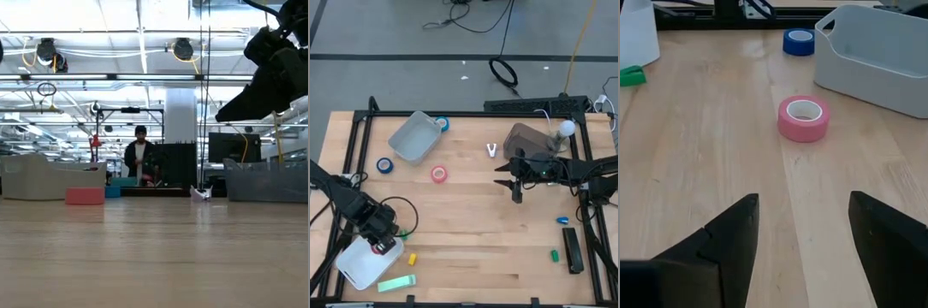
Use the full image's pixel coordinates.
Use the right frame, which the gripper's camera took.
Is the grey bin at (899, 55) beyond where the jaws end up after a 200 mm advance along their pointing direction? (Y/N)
Y
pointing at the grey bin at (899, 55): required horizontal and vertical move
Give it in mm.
right by 189 mm, then up by 52 mm
